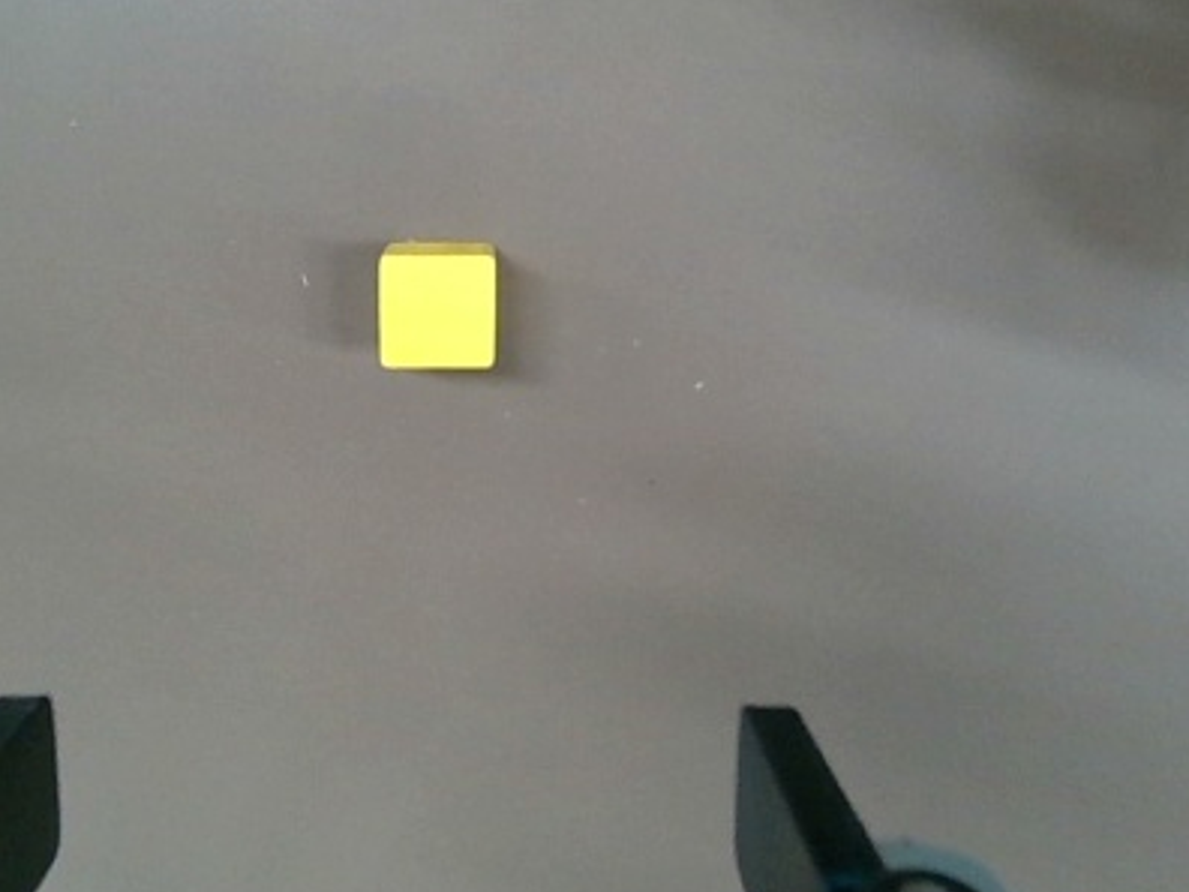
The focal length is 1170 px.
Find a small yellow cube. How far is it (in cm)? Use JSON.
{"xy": [433, 283], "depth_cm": 49.8}
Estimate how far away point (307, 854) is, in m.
0.601
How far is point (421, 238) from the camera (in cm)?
54.4
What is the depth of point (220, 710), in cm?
58.9
